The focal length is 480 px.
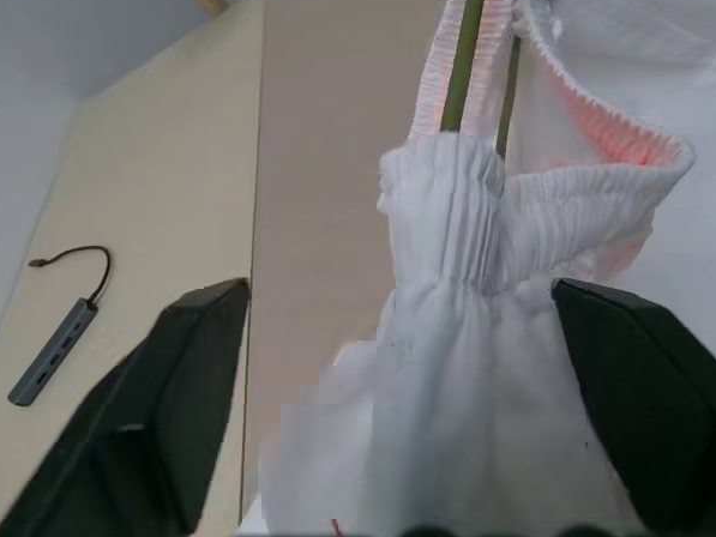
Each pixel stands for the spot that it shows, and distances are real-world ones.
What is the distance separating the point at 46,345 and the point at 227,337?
0.469 m

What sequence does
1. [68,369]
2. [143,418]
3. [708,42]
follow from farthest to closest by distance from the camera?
[68,369]
[708,42]
[143,418]

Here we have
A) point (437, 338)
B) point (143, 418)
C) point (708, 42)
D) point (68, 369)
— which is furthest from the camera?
point (68, 369)

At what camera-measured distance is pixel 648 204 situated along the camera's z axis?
4.43 inches

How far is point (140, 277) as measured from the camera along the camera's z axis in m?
0.464

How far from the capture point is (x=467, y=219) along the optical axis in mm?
93

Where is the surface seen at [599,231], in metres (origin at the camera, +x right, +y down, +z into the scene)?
(0.056, -0.009, 0.110)

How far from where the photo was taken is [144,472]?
0.063 metres

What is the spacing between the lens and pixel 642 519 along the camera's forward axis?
7.4cm

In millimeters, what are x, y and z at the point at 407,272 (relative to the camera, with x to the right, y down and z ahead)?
(10, 1, 93)

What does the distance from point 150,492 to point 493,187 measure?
81mm

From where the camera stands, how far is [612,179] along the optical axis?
0.108m

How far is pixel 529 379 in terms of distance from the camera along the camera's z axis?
0.292 feet

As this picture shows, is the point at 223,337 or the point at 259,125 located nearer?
the point at 223,337

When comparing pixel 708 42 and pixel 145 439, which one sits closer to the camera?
pixel 145 439

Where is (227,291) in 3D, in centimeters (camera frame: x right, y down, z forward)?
(-2.5, 0.5, 9.1)

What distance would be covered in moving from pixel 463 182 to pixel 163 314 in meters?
0.060

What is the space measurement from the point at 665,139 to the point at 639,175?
1.8 centimetres

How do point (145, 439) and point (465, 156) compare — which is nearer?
point (145, 439)

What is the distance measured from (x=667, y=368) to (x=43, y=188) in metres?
0.757

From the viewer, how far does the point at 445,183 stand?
9.3cm

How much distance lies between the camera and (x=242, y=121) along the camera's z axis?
510 mm
